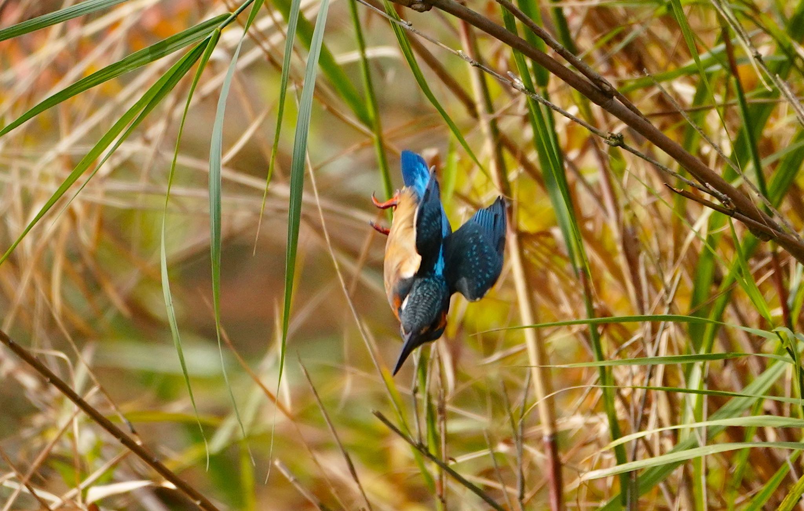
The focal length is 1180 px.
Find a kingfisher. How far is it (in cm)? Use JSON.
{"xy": [434, 254], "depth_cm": 84.9}
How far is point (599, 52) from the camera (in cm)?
106.0
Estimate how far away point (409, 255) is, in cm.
82.2
